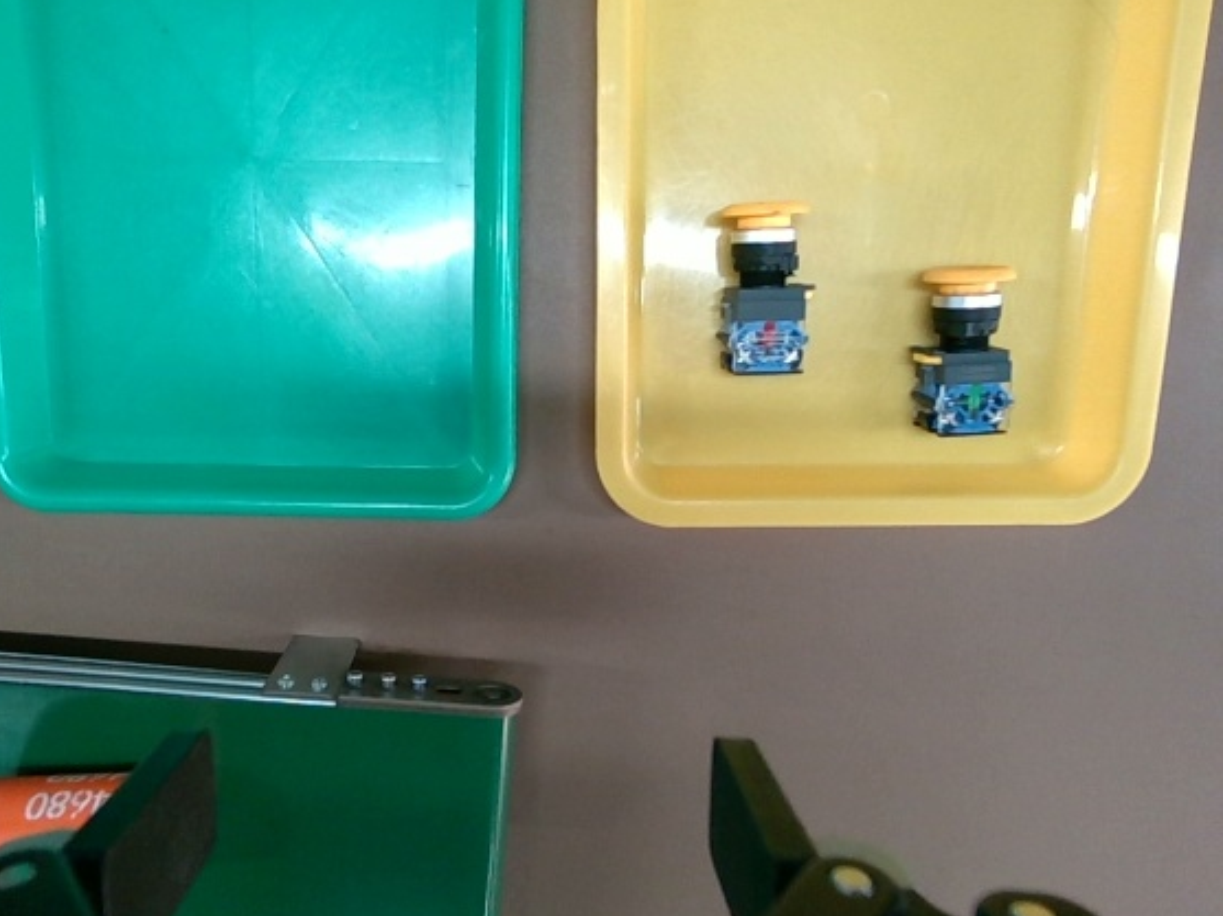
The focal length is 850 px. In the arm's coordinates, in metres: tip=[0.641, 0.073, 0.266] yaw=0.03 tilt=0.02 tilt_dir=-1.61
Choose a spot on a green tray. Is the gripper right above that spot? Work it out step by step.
Green tray: at (240, 128)
Where the gripper would land: (498, 507)
Offset right in the image ≈ -0.121 m
Offset up in the image ≈ 0.180 m
Image right, in the arm's axes = (cos(yaw), sin(yaw)) = (cos(0.03), sin(0.03)) = (1.000, 0.030)
Image up, in the arm's axes = (-sin(yaw), cos(yaw)) = (-0.030, 1.000)
Move = offset right × image right + offset up × image up = -0.121 × (1.000, 0.030) + 0.180 × (-0.030, 1.000) = (-0.126, 0.176) m
Target = tip + move = (0.641, 0.073) + (-0.126, 0.176) = (0.515, 0.249) m
Length of the move = √((-0.126)² + 0.176²) = 0.216 m
Lined up (within 0.02 m)? 0.216 ≥ 0.02, so no
